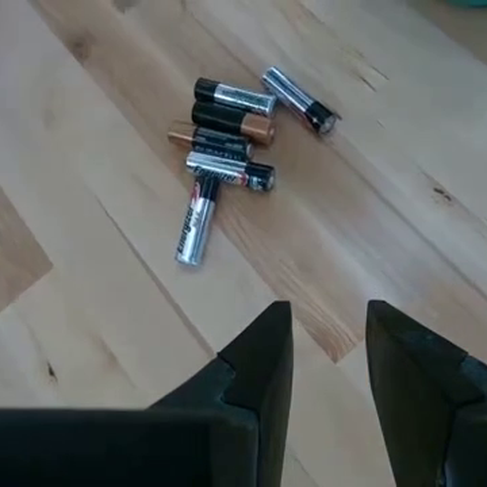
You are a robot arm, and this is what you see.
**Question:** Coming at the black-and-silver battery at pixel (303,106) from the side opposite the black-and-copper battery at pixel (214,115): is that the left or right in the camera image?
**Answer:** right

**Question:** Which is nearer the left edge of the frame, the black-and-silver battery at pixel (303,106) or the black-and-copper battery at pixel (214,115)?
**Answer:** the black-and-copper battery

